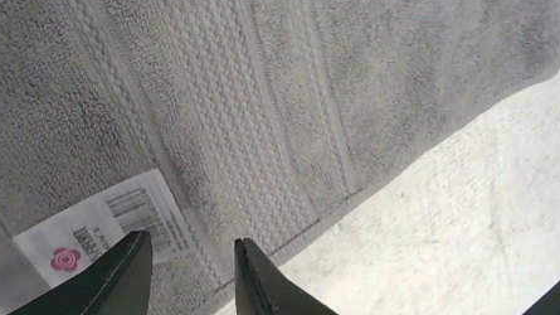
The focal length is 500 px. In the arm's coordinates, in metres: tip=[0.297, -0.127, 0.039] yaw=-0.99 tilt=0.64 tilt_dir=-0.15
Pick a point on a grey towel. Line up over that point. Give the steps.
Grey towel: pixel (24, 45)
Going straight down, the gripper lands at: (160, 211)
Error right in the image ≈ -0.036 m
Error up in the image ≈ 0.057 m
Image right, in the arm's axes = (cos(yaw), sin(yaw)) = (cos(-0.99), sin(-0.99)) = (0.549, -0.836)
Image up, in the arm's axes = (-sin(yaw), cos(yaw)) = (0.836, 0.549)
Move = error right * image right + error up * image up = -0.036 * (0.549, -0.836) + 0.057 * (0.836, 0.549) = (0.028, 0.061) m
Target = tip + move = (0.297, -0.127) + (0.028, 0.061) = (0.325, -0.066) m
Distance to move = sqrt(0.028^2 + 0.061^2) = 0.067 m
Already lined up (within 0.02 m)? 0.067 >= 0.02, so no
